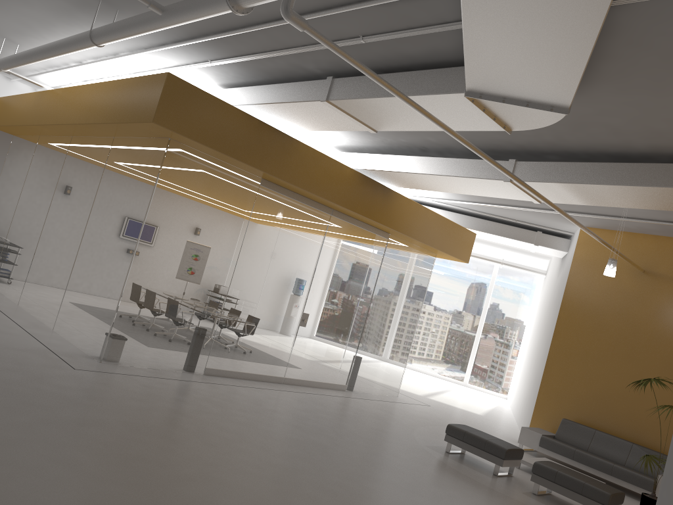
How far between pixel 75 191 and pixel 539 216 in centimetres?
894

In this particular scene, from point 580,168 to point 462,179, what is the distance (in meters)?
1.82

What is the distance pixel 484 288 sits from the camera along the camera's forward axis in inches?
787

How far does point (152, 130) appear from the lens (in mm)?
8094

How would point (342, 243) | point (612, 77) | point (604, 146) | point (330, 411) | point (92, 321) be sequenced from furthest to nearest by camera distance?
1. point (342, 243)
2. point (330, 411)
3. point (92, 321)
4. point (604, 146)
5. point (612, 77)

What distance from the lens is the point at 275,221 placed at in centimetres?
982

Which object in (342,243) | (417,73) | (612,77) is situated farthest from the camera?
(342,243)

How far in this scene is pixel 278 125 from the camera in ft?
30.2

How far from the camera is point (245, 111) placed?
8.93 meters

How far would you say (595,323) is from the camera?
11.2 metres

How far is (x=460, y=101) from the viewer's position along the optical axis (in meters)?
6.12

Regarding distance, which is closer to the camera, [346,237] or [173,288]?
[173,288]

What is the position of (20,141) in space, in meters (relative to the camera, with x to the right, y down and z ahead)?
(-7.09, -2.50, 13.09)

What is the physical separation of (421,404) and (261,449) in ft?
23.8

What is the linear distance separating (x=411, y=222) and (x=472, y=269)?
368 inches

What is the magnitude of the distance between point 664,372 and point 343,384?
19.0 ft

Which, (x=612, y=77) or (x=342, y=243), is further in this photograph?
(x=342, y=243)

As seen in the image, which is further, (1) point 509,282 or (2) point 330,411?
(1) point 509,282

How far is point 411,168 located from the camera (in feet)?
31.2

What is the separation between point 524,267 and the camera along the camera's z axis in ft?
56.5

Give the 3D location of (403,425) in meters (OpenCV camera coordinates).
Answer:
(1.14, 2.92, 9.85)

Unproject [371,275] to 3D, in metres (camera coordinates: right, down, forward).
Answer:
(0.71, 0.46, 11.70)

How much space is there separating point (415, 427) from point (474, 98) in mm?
6034
